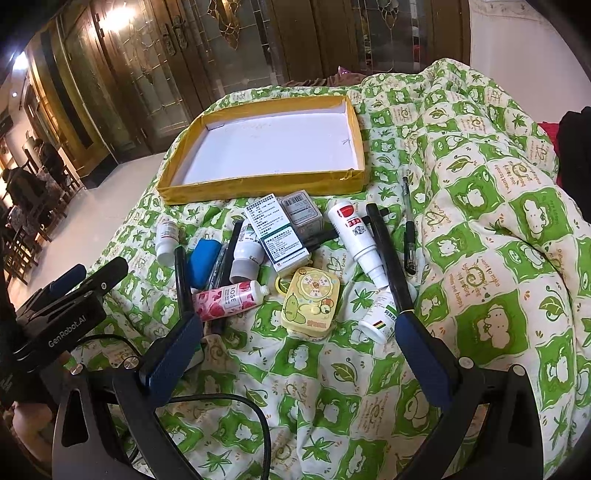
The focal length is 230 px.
The camera is separated from point (296, 240) by 0.211 metres.
As the crow flies, point (296, 240) to point (243, 178) is 0.125 metres.
When point (318, 100) and point (450, 197) are compared by distance to the camera, the closer is point (450, 197).
The real-world distance between point (104, 206) and point (297, 216) is approximately 2.181 metres.
The depth at point (104, 206) is 1.484 metres.
The direct distance between point (450, 197) and point (429, 290) works out to 0.079 metres.
The distance from the camera to point (243, 178) is 0.275 metres.
The z-distance from the camera to point (429, 290) is 0.154 metres.
